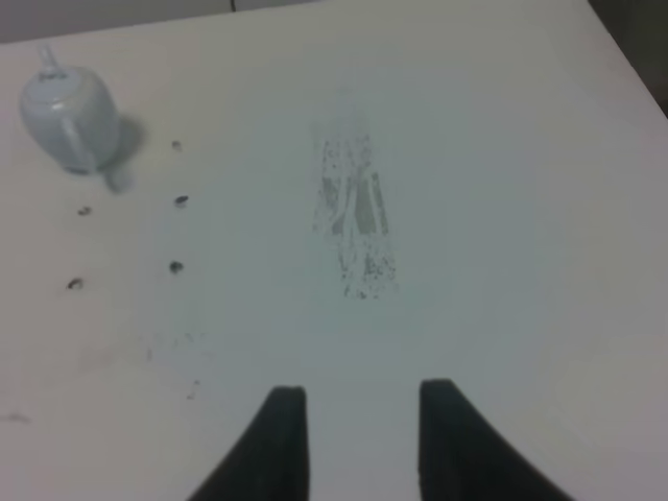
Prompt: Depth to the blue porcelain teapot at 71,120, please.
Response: about 497 mm

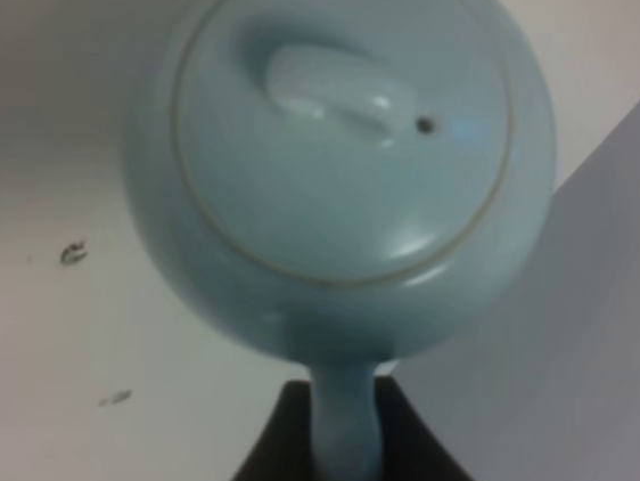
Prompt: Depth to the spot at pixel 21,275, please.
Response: about 237 mm

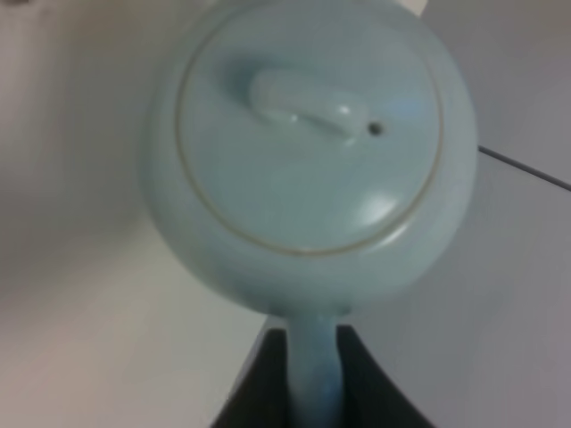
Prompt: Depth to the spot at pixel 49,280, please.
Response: about 192 mm

